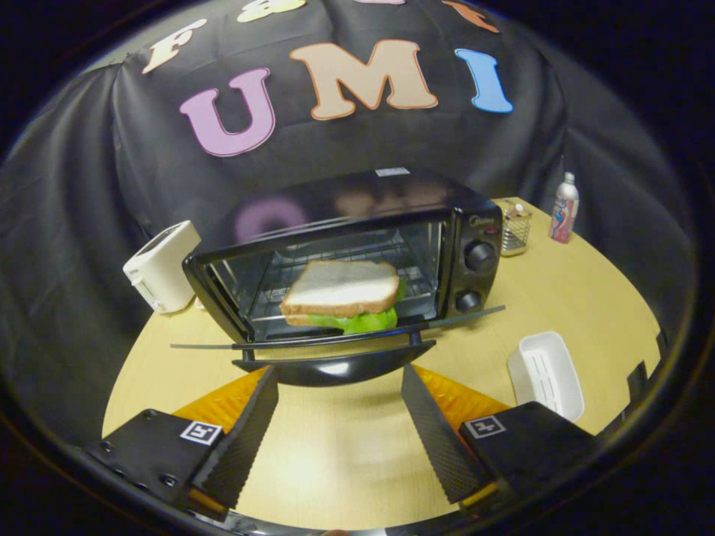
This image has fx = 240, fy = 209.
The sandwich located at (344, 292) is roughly 12.7 centimeters across.
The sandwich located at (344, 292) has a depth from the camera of 26.1 centimeters.
